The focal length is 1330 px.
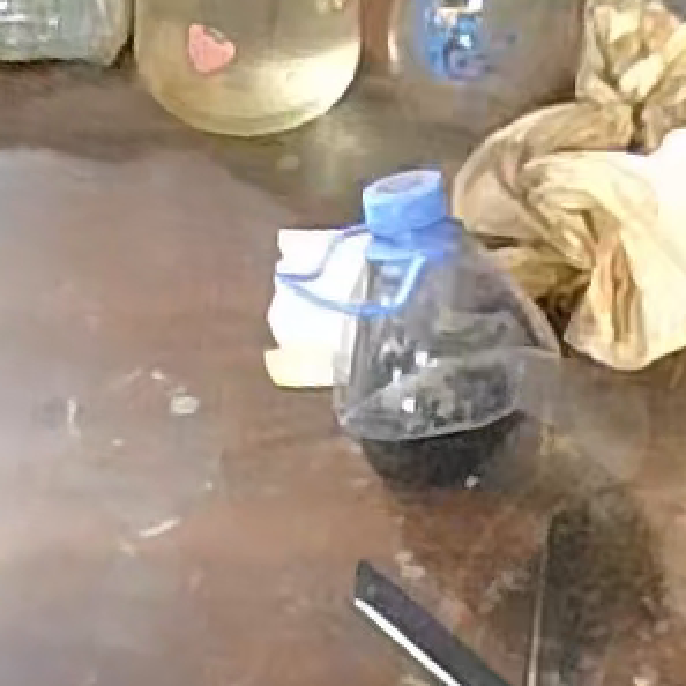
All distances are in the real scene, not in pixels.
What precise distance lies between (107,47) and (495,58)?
19.8cm

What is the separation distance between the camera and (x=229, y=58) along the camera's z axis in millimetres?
627

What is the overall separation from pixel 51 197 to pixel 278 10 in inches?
5.63

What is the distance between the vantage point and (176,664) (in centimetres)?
50.6

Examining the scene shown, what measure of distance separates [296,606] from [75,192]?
0.816ft

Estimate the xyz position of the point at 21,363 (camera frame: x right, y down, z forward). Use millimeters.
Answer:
(-144, 9, 585)

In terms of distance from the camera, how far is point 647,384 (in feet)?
1.972

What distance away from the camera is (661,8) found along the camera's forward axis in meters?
0.655

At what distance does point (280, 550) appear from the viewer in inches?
21.26

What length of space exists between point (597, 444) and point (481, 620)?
0.101 meters

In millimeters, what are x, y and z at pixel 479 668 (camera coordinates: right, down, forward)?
(52, 125, 514)

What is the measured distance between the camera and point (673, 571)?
1.791ft

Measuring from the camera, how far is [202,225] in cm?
64.2

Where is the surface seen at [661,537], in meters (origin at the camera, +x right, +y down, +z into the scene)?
(0.129, 0.079, 0.556)

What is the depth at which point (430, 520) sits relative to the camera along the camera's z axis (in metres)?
0.551

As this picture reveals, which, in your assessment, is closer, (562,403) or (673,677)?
(673,677)

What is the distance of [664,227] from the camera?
59.4 cm

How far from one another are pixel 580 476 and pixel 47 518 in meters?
0.224

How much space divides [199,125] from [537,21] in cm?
17.0
